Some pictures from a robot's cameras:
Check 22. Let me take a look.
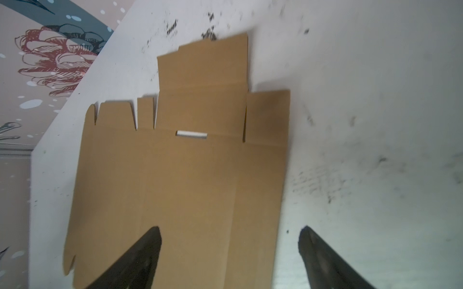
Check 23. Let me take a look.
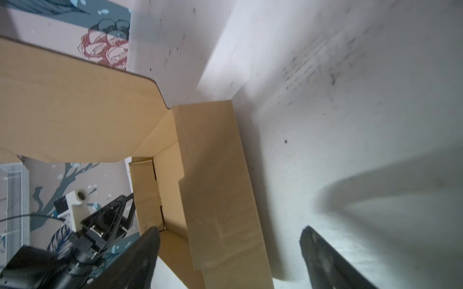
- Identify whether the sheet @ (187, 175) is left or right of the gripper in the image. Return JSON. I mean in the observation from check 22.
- {"answer": "left"}
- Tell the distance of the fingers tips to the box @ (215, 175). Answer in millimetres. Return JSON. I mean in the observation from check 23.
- {"answer_mm": 38}
